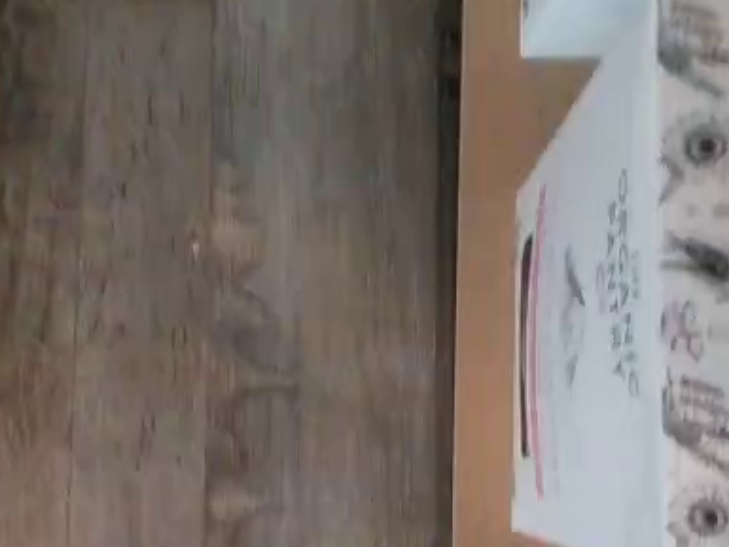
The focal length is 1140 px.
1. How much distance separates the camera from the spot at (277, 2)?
It's 49.2 centimetres away.
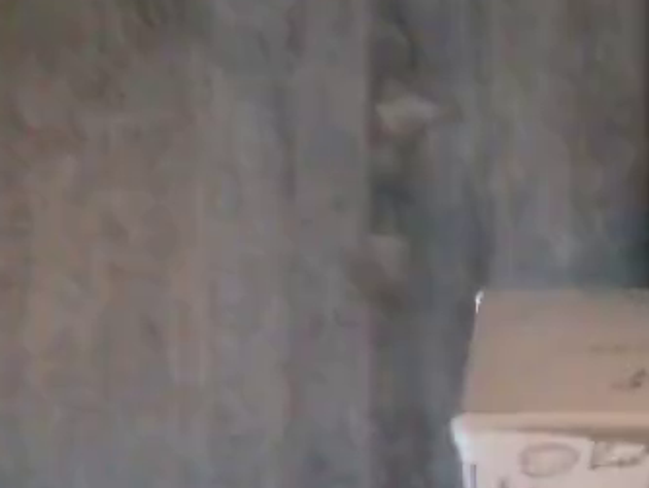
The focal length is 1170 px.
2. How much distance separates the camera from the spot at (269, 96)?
It's 39.9 centimetres away.
